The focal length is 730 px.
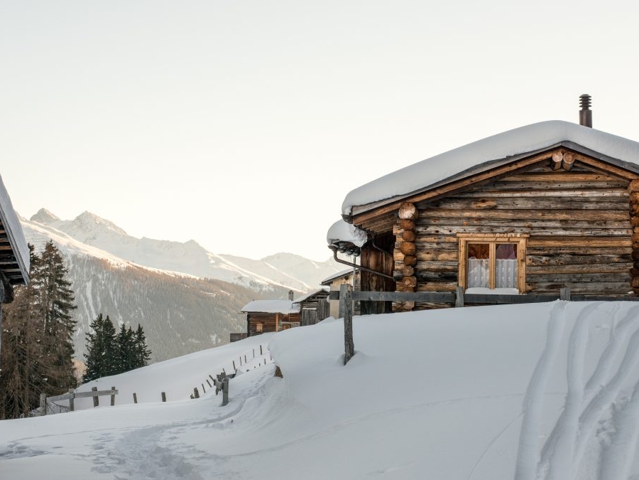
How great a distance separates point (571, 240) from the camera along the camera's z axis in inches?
597

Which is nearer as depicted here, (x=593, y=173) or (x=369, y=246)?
(x=593, y=173)

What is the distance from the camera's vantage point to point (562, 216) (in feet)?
49.8

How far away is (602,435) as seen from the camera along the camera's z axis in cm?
727

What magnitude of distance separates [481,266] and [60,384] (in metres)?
31.3

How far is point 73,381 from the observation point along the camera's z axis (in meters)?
43.0

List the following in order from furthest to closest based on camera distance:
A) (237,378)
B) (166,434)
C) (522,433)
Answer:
1. (237,378)
2. (166,434)
3. (522,433)

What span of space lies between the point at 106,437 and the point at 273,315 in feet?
165

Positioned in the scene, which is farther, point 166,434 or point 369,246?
point 369,246

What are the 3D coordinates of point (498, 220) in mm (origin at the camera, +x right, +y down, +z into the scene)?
(3843, -426, 15404)

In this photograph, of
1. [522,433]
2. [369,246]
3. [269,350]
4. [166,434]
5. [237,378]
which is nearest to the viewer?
[522,433]

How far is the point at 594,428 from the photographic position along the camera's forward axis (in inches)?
294

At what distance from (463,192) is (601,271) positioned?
10.9 ft

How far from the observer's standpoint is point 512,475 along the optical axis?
6792 mm

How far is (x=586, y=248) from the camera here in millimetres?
15097

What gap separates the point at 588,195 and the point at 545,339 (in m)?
5.83

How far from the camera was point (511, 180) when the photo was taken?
15.5 metres

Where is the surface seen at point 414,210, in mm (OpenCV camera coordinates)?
(2022, -635, 15407)

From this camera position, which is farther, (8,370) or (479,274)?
(8,370)

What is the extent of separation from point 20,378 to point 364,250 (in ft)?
76.6

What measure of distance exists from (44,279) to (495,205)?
3428cm

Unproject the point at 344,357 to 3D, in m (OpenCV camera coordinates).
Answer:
(0.40, 1.86, 11.52)

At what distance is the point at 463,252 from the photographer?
15421mm
